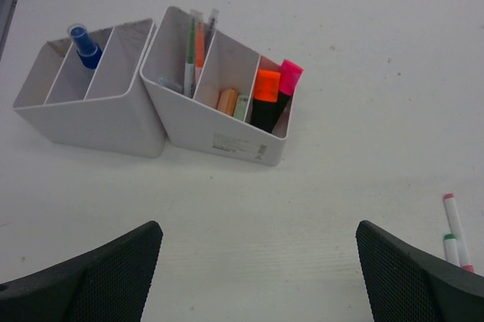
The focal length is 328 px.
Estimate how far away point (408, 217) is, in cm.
41.3
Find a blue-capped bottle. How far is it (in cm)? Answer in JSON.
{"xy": [83, 45], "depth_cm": 31.3}
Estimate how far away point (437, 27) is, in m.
0.536
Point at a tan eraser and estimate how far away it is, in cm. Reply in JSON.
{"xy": [227, 102], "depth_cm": 42.0}
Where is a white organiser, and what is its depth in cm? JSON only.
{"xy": [214, 132], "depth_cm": 36.2}
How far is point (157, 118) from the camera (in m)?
0.358
